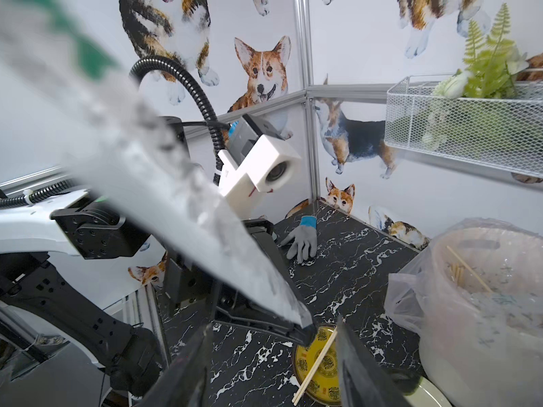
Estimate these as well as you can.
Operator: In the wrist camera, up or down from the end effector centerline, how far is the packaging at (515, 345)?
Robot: 156 millimeters down
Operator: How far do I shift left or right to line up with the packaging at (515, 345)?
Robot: 266 millimeters to the right
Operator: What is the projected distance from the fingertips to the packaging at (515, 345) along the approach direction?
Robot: 104 millimeters
